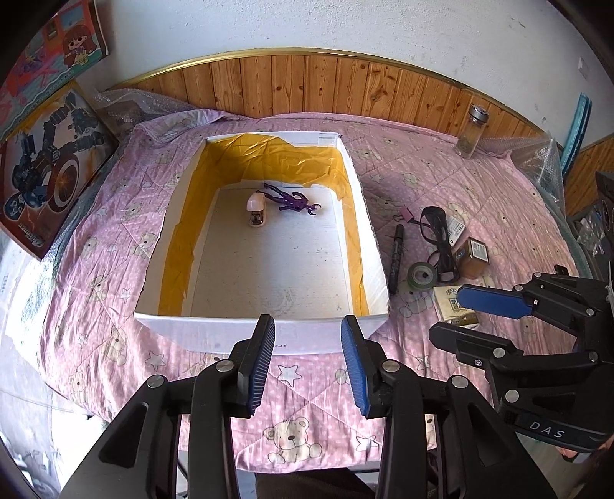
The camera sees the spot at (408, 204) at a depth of 432 millimetres.
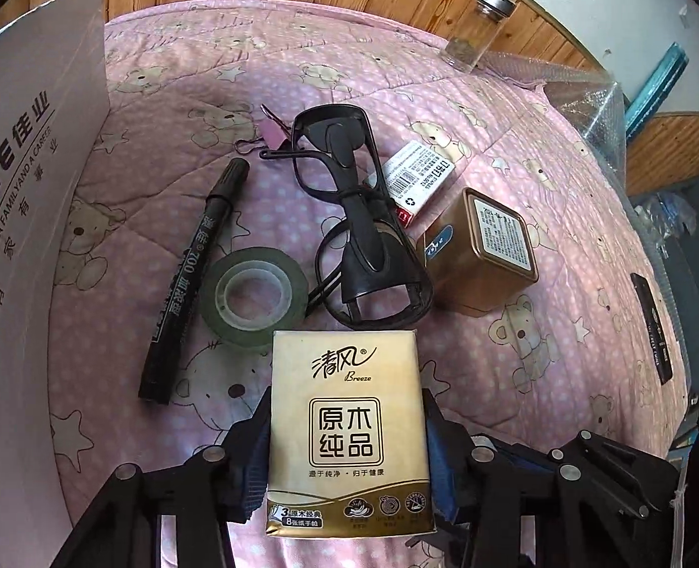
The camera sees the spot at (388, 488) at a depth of 79 millimetres.
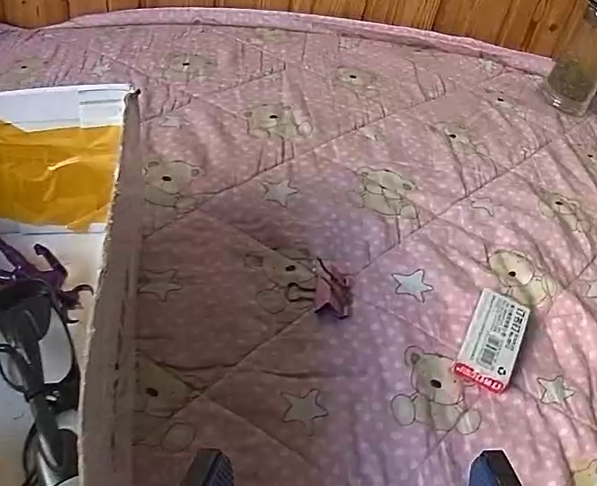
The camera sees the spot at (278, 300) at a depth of 356 millimetres.
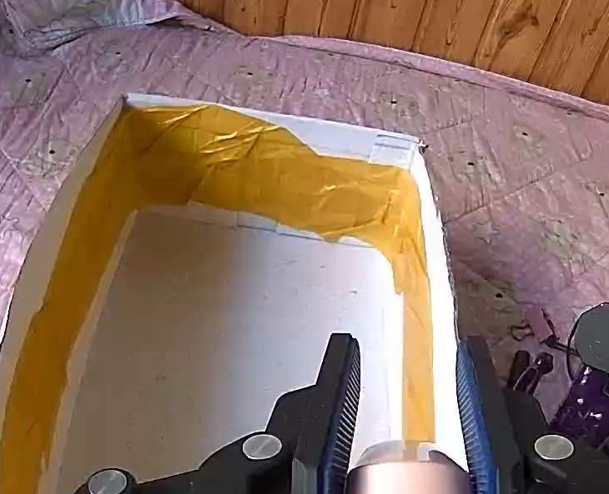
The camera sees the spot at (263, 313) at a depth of 384 millimetres.
